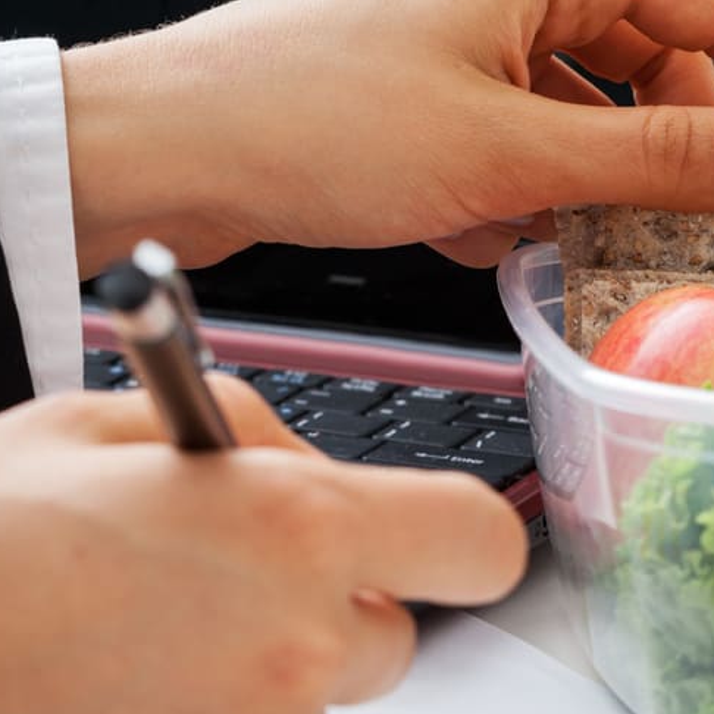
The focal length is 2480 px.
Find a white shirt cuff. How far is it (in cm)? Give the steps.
Position in the image: (30, 197)
Edges: (8, 43), (59, 388)
Span in pixels = √((59 − 8)² + (388 − 43)²) = 349 px
Actual span ≈ 7.1 cm
Distance = focal length × actual span ÷ span in pixels = 2480 × 7.1 ÷ 349 = 50.5 cm
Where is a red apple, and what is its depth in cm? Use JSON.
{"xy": [705, 340], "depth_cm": 44.8}
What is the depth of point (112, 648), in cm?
35.6
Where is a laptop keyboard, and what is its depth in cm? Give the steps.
Position in the image: (376, 416)
Edges: (85, 362), (531, 445)
Span in pixels = √((531 − 85)² + (445 − 362)²) = 454 px
Actual span ≈ 10.1 cm
Distance = focal length × actual span ÷ span in pixels = 2480 × 10.1 ÷ 454 = 55.2 cm
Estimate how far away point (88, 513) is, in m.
0.36
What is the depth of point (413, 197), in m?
0.51
